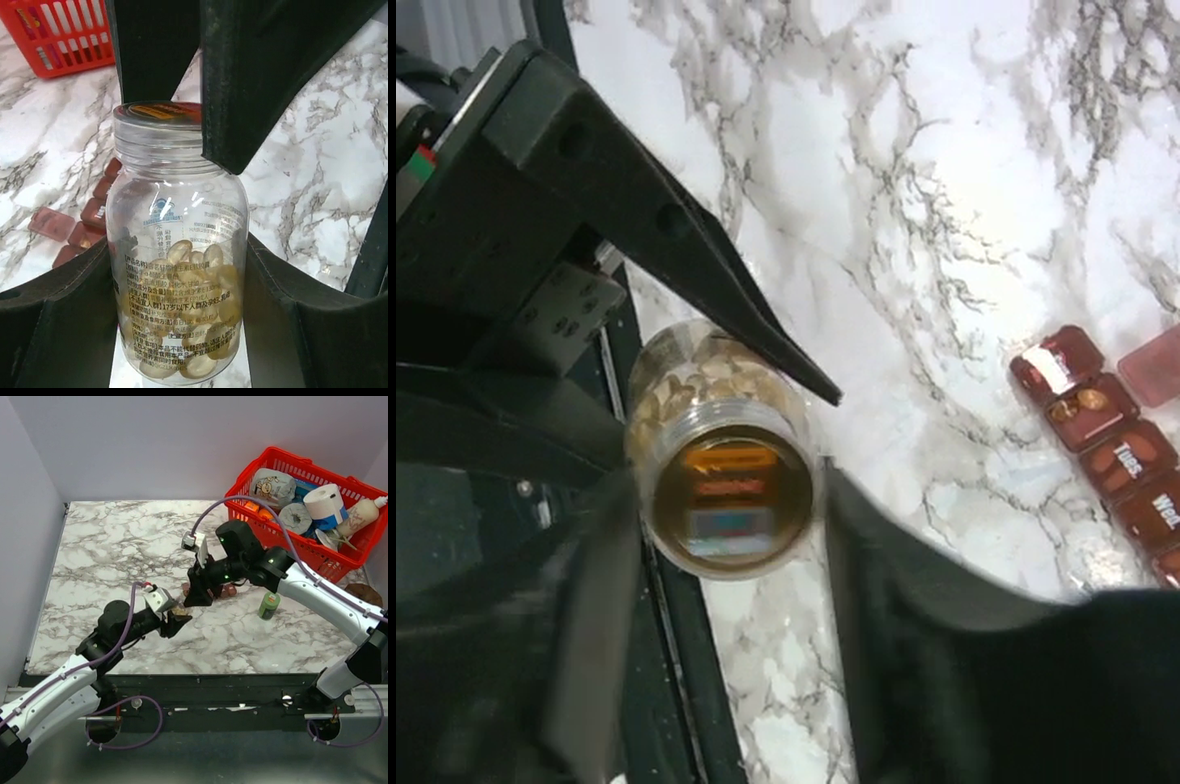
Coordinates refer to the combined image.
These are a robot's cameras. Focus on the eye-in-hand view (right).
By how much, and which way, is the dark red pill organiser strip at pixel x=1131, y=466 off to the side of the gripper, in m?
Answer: Maybe 0.188 meters right.
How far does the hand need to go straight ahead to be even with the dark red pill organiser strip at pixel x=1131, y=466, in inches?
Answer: 3.5 inches ahead.
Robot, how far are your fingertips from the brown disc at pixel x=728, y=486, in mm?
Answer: Approximately 10 millimeters.
